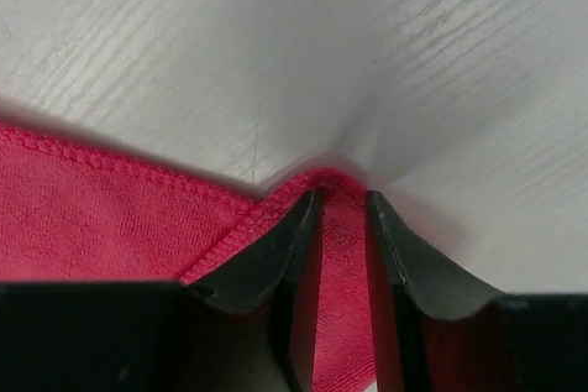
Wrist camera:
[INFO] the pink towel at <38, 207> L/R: left
